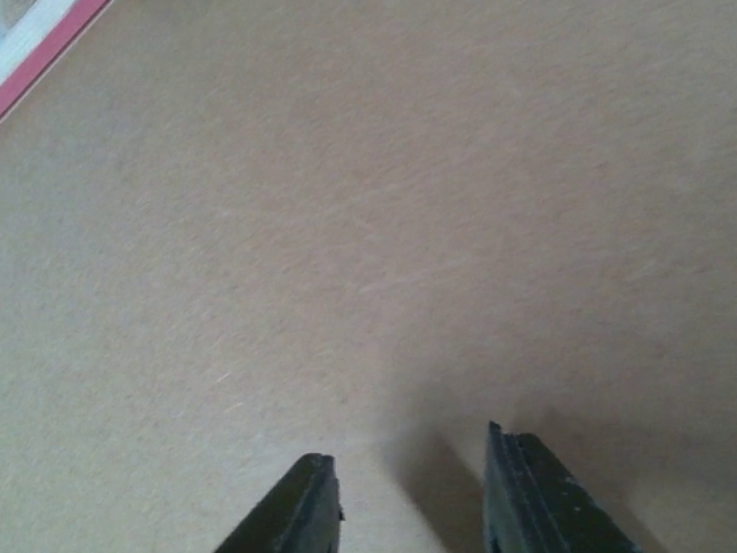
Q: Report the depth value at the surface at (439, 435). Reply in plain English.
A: Measured from the camera, the surface at (439, 435) is 10.7 cm away.
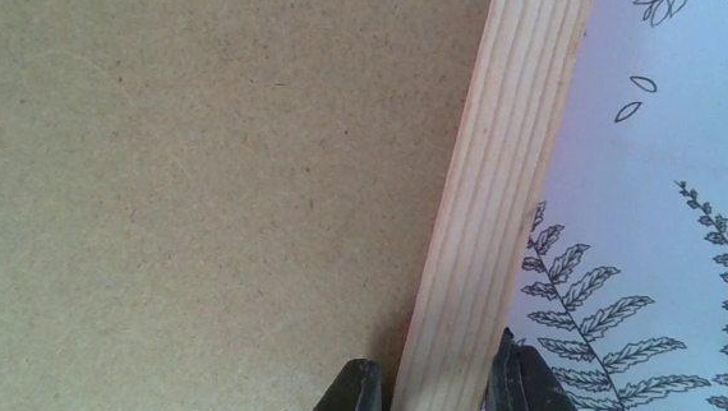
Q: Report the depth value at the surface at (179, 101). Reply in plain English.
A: Measured from the camera, the surface at (179, 101) is 10.3 cm away.
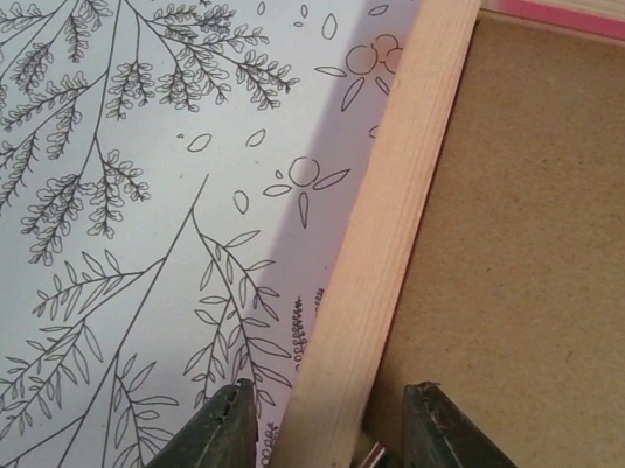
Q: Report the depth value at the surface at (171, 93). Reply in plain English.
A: Measured from the camera, the surface at (171, 93) is 14.0 cm away.
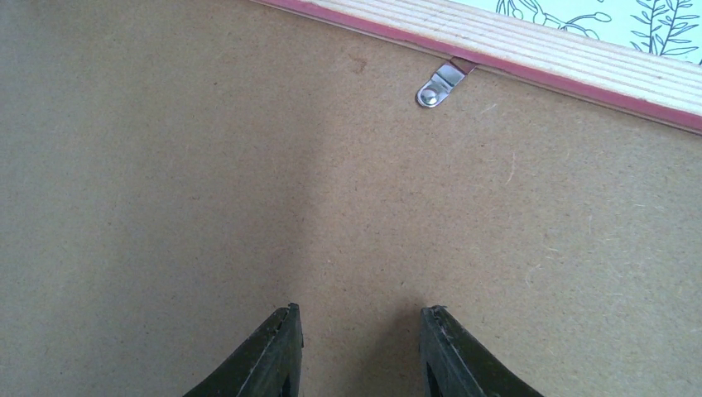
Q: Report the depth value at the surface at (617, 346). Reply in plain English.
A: Measured from the camera, the surface at (617, 346) is 9.0 cm away.
